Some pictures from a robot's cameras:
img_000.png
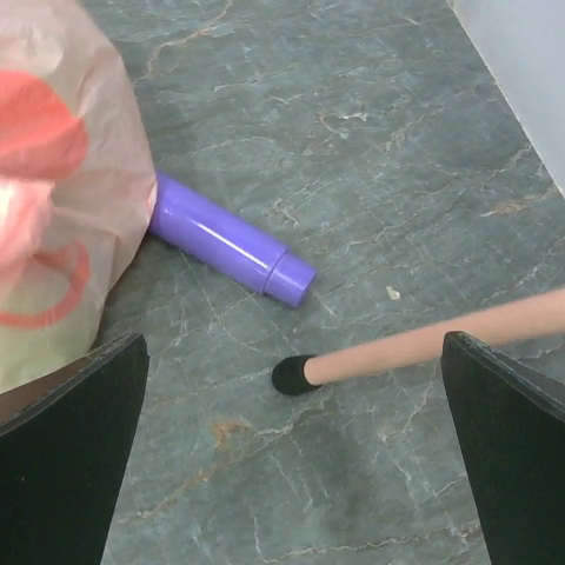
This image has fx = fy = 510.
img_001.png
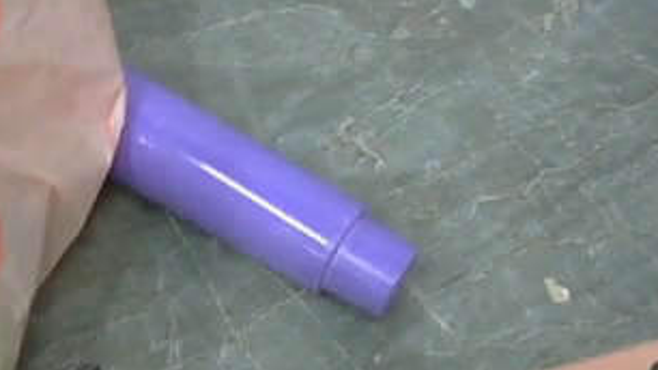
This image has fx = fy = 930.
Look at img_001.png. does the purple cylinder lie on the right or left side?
Left.

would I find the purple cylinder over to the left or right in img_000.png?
Left.

